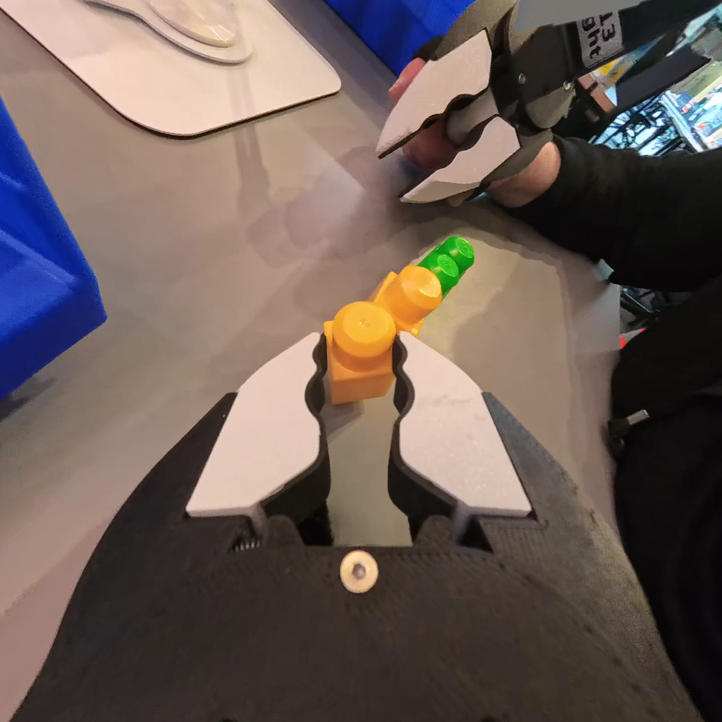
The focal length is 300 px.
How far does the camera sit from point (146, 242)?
156mm

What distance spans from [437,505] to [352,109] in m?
0.362

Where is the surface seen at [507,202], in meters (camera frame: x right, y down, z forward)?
(0.169, -0.183, 0.350)

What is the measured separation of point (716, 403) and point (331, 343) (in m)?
0.315

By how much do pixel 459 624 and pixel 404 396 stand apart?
0.202ft

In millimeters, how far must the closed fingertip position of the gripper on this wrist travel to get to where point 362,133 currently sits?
255

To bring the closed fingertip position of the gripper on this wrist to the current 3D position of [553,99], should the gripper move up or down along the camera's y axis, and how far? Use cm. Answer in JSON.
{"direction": "up", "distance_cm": 16.8}

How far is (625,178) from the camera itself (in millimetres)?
343

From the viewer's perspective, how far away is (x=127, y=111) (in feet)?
0.576

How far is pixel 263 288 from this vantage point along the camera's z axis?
0.178 m

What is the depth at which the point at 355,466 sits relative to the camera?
163 mm

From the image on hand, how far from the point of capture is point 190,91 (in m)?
0.204

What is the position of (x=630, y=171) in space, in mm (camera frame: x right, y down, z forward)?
(305, -214, 342)

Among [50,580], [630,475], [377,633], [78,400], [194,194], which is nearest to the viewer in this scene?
[377,633]

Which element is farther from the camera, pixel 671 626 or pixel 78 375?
pixel 671 626

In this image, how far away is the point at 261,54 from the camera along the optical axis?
10.09 inches

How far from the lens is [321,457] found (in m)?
0.072

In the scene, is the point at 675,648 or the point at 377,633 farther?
the point at 675,648

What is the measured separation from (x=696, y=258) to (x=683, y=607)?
349 millimetres

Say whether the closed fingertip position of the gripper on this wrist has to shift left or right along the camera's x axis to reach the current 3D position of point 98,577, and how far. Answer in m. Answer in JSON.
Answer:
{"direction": "left", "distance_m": 0.044}

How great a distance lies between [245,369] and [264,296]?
0.155 ft

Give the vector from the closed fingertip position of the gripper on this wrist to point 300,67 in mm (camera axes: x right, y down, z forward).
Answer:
(-55, -257, 133)

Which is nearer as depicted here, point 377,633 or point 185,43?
point 377,633

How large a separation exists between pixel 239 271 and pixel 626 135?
705.8 centimetres

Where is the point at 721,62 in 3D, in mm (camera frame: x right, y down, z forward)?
(5036, -4170, 4228)

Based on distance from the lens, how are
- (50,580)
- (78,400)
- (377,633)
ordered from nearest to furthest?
(377,633) < (50,580) < (78,400)

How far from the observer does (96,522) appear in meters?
0.110
